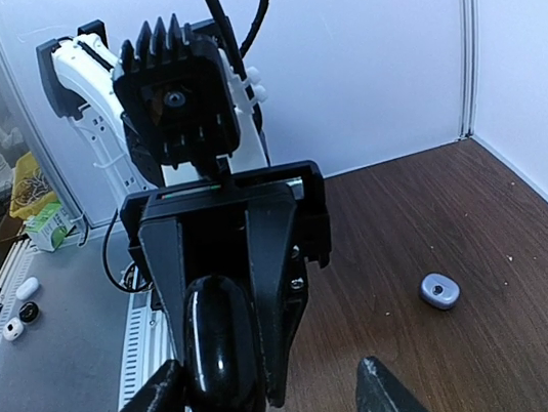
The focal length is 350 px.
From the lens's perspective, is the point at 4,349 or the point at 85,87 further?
the point at 4,349

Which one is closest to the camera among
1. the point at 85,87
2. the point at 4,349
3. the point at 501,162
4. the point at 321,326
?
the point at 85,87

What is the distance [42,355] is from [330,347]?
20.36 inches

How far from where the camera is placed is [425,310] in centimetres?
46.2

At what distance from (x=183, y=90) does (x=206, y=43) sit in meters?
0.017

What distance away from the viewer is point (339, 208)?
2.215 ft

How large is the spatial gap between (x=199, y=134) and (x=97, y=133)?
0.390m

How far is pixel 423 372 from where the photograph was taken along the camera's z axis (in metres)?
0.391

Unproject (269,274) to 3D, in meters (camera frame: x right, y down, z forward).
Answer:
(-0.001, 0.025, 0.125)

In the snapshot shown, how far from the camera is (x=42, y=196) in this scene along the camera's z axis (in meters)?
0.838

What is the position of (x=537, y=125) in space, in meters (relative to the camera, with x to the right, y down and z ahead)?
(0.538, -0.157, 0.554)

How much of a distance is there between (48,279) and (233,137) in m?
0.764

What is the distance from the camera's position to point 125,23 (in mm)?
542

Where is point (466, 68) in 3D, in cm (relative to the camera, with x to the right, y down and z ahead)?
(47.5, -33.2, 71.7)

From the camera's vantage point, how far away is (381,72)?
706 mm

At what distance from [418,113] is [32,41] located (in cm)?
87.8

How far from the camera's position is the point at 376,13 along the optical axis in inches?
24.67

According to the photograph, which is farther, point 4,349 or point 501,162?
point 501,162

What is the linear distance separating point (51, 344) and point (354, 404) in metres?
0.536

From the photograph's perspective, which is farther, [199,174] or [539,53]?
[539,53]

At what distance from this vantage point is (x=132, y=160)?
0.287m

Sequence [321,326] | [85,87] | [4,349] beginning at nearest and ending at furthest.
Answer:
[85,87]
[321,326]
[4,349]

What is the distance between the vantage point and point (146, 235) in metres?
0.141
